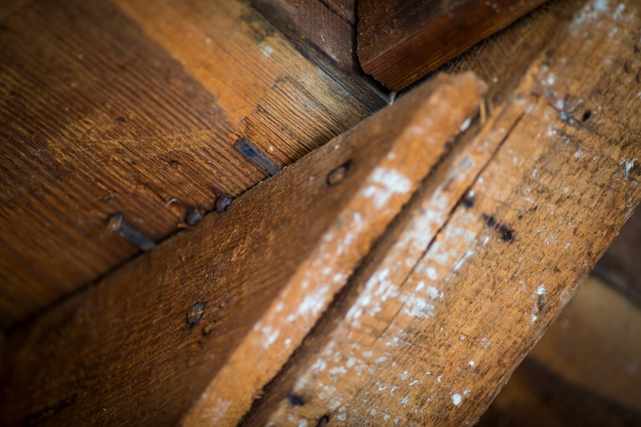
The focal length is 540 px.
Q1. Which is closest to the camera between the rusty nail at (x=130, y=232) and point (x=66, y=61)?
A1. Point (x=66, y=61) sits closer.

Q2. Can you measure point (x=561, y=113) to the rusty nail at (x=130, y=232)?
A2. That's roughly 17.4 centimetres.

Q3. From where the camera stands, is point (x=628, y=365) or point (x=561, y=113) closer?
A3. Point (x=561, y=113), I think.

